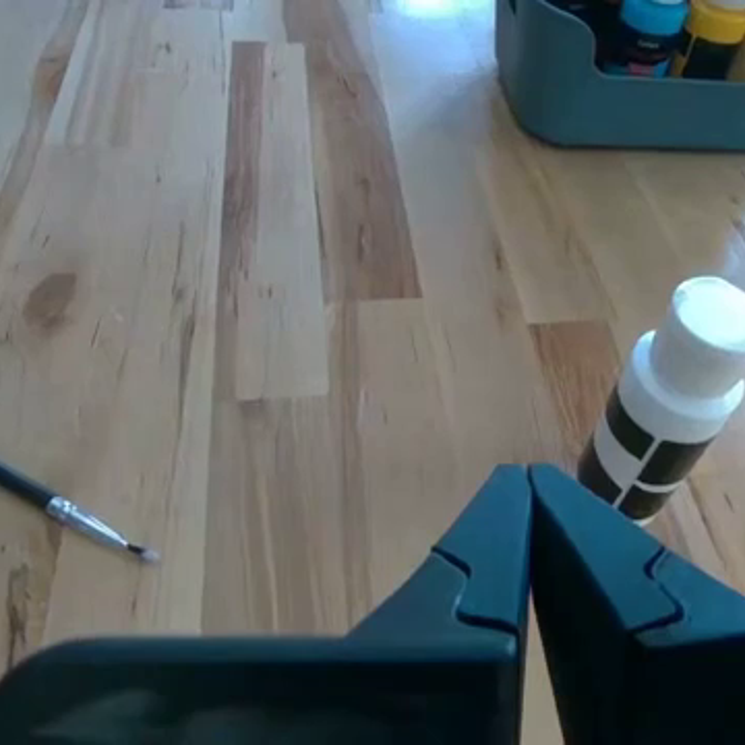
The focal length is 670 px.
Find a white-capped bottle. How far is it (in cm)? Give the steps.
Position in the image: (677, 394)
Edge pixels: (627, 363), (720, 428)
Span in pixels = sqrt((720 - 627)^2 + (428 - 363)^2) = 113 px
Actual span ≈ 3.2 cm
Distance from the camera = focal length * actual span / span in pixels = 670 * 3.2 / 113 = 19.0 cm
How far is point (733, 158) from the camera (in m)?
0.411
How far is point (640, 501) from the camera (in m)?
0.224
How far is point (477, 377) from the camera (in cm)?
27.8
